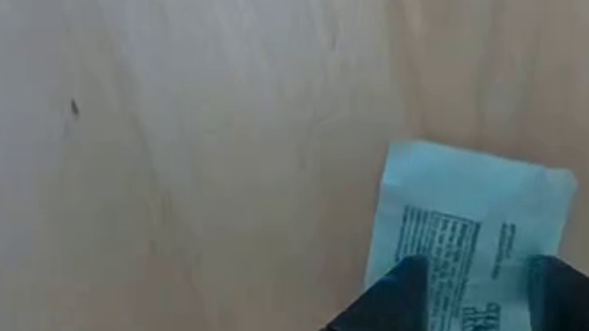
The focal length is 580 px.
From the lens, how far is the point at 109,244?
119 millimetres

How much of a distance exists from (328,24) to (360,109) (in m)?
0.02

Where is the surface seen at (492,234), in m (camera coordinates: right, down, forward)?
(0.037, 0.013, 0.102)

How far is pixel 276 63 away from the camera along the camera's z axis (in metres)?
0.10

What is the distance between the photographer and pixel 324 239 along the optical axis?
0.363 ft

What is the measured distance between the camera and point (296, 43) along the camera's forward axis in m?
0.10

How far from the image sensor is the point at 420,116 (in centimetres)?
10.2

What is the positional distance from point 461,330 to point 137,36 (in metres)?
0.08

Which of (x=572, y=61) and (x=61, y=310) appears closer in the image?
(x=572, y=61)

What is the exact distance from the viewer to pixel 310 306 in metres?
0.11

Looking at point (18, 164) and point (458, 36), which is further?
point (18, 164)

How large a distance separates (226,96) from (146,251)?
0.04 meters

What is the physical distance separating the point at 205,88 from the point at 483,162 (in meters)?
0.05

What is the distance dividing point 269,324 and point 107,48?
0.06 metres

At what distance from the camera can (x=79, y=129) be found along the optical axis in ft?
0.38

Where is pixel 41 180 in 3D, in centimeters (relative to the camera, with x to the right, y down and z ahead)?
(-4.6, 0.3, 11.9)

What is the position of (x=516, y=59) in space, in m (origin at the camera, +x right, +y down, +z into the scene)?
(0.039, -0.019, 0.097)

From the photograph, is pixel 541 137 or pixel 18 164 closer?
pixel 541 137

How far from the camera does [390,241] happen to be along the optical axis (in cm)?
10.8

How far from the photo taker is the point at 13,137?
0.12m

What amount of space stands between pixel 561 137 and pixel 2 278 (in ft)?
0.36
